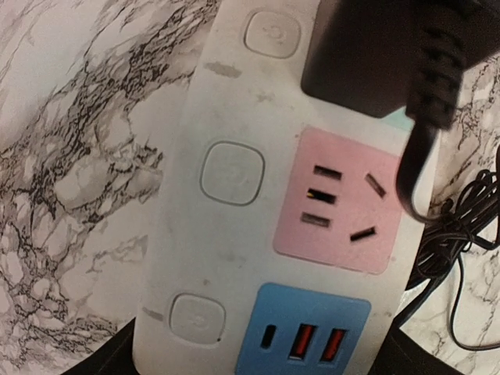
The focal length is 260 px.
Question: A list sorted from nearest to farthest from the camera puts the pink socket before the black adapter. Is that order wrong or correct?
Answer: wrong

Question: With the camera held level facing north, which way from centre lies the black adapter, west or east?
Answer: east

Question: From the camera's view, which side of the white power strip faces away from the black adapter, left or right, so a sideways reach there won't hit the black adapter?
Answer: left

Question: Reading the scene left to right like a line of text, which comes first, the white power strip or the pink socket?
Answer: the white power strip

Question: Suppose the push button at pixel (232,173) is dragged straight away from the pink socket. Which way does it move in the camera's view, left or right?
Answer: left

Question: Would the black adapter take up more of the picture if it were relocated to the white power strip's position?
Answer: no

